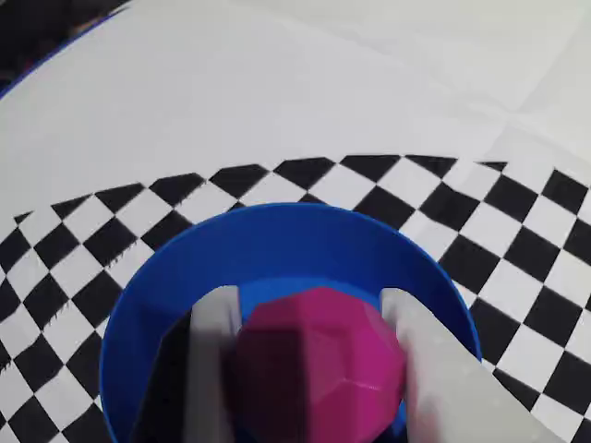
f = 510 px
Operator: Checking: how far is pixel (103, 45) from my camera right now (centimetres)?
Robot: 30.4 centimetres
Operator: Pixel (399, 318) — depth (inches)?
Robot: 3.9 inches
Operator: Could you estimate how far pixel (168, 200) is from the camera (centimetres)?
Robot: 21.0 centimetres
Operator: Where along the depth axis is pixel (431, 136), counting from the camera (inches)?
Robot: 9.0 inches
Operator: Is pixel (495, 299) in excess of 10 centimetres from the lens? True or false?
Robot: true
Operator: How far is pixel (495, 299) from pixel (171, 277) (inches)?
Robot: 4.4 inches
